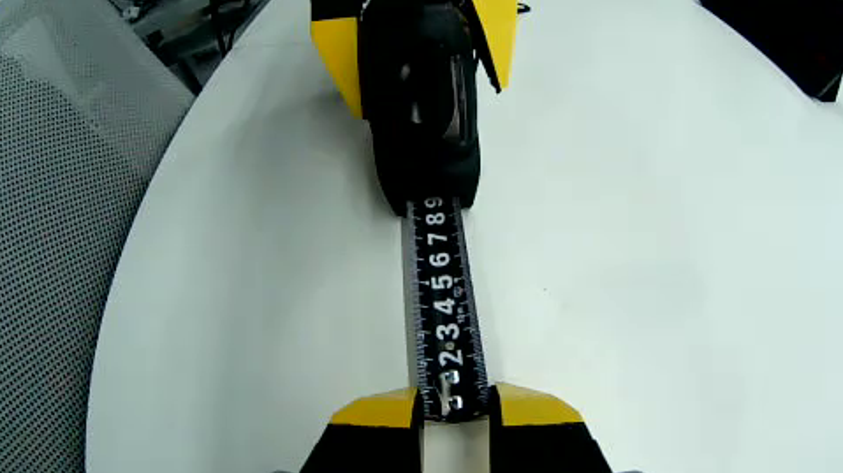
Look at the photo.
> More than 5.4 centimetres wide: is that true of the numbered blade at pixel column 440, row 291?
No.
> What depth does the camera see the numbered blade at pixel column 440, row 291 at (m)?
0.139 metres.
